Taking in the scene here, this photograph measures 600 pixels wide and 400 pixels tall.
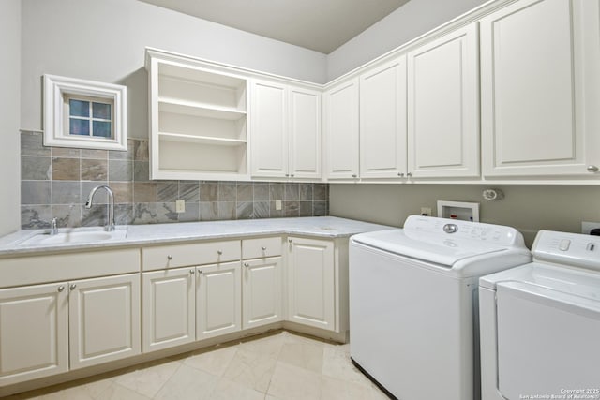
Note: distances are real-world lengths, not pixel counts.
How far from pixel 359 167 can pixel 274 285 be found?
1.21 meters

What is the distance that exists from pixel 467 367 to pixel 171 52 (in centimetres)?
268

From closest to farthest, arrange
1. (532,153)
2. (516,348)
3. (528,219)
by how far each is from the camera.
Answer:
(516,348)
(532,153)
(528,219)

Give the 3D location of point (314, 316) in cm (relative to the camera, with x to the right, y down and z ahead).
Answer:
(11, 91, 221)

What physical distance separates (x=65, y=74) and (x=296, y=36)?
2039 mm

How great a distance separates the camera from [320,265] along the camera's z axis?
217 cm

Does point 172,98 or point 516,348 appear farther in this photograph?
point 172,98

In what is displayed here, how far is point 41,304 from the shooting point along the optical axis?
5.22 ft

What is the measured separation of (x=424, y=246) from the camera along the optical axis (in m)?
1.48

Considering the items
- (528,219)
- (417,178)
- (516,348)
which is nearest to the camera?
(516,348)

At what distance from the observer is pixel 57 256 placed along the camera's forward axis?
161cm

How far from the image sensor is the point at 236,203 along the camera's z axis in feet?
9.09

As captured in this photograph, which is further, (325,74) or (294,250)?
(325,74)

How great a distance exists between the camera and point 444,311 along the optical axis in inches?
49.1

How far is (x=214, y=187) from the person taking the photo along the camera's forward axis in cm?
266

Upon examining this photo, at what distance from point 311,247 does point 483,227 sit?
1.14m

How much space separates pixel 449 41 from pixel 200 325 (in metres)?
2.47

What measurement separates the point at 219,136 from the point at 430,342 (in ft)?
7.61

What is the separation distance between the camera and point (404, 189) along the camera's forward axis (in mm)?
2354

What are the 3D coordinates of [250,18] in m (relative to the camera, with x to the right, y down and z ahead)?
(-0.45, -1.67, 2.59)

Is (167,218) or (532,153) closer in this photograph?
(532,153)

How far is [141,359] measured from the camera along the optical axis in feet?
6.28

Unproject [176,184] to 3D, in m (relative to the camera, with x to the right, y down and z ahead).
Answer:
(-1.10, -0.14, 2.51)
